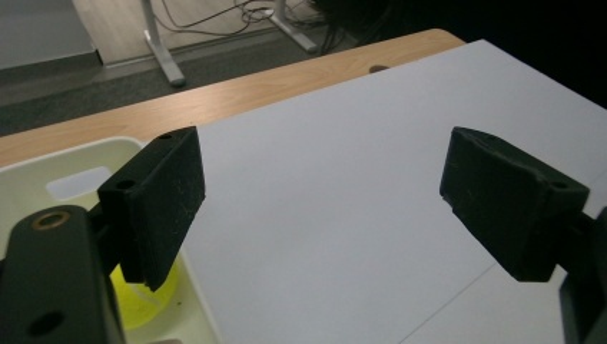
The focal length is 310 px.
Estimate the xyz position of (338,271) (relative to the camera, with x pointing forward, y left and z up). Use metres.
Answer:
(0.272, -0.031, -0.087)

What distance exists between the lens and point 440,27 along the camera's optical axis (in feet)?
4.63

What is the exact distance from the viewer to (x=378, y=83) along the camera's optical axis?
470mm

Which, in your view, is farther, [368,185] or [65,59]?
[65,59]

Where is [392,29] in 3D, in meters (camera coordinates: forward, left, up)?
(1.589, -0.460, 0.734)

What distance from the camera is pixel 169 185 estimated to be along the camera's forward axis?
8.1 cm

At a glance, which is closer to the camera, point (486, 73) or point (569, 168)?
point (569, 168)

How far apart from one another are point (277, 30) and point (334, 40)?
38.4 centimetres

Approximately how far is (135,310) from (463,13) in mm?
1551

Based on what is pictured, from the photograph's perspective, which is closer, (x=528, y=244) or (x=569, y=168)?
(x=528, y=244)

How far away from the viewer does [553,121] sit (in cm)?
46.3

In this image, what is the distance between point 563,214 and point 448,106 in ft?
1.40

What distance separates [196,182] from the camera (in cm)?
9.8

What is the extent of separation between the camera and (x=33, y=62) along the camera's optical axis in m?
1.41

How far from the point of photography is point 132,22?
6.108 ft

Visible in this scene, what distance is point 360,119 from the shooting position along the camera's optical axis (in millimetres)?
410

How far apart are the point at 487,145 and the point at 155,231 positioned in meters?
0.09

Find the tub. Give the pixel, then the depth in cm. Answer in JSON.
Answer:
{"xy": [45, 194], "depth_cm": 22.4}
